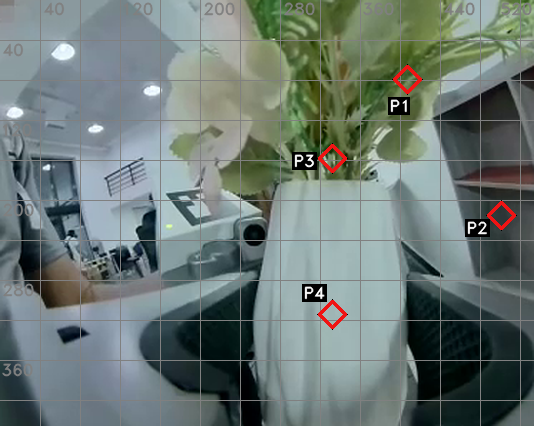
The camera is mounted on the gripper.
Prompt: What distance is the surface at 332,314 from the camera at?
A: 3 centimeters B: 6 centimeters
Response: B: 6 centimeters

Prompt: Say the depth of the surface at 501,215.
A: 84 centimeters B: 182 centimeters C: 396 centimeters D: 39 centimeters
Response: D: 39 centimeters

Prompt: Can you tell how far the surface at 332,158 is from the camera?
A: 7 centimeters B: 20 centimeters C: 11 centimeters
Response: A: 7 centimeters

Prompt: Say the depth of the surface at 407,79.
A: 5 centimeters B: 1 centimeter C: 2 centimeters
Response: A: 5 centimeters

